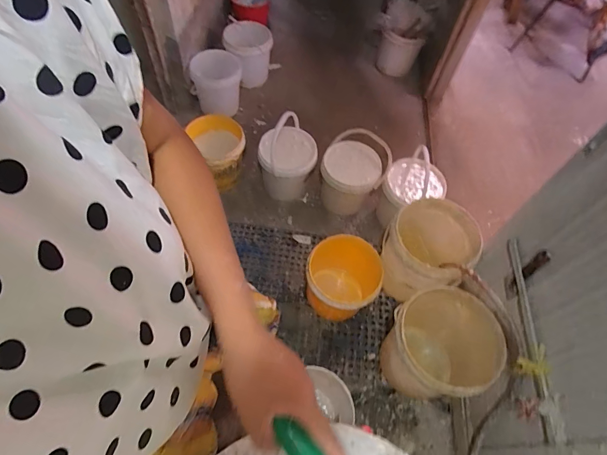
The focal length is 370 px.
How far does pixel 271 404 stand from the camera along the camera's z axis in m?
0.345

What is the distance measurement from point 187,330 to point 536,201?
1.177 m

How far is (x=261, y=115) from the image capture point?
2.310 meters

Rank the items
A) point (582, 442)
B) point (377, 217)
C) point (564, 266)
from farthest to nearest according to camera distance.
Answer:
point (377, 217)
point (564, 266)
point (582, 442)

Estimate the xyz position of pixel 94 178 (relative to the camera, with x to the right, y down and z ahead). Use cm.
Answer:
(-13.0, -3.1, 22.8)

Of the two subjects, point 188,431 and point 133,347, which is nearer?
point 133,347

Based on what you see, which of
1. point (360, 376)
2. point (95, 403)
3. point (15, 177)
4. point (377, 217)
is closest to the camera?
point (15, 177)

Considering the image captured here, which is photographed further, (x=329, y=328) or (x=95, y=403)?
(x=329, y=328)

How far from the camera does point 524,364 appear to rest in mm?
1015

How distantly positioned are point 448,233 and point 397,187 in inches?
12.92

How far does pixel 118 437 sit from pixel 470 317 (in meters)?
1.304

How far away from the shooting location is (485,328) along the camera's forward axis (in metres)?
1.302

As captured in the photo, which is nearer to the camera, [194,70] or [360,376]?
[360,376]

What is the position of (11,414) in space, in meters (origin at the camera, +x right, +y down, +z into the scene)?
(-0.166, 0.106, 0.206)

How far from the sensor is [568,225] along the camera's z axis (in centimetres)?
101.7

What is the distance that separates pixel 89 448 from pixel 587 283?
3.502 feet

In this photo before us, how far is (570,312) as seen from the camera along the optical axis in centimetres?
96.6

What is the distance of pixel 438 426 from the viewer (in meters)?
1.397

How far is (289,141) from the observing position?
1.751 m

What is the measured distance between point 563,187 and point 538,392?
542 millimetres

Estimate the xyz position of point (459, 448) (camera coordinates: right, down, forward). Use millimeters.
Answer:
(536, 760, 1314)

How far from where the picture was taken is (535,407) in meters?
0.968

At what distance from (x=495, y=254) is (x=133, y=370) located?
1.354 meters
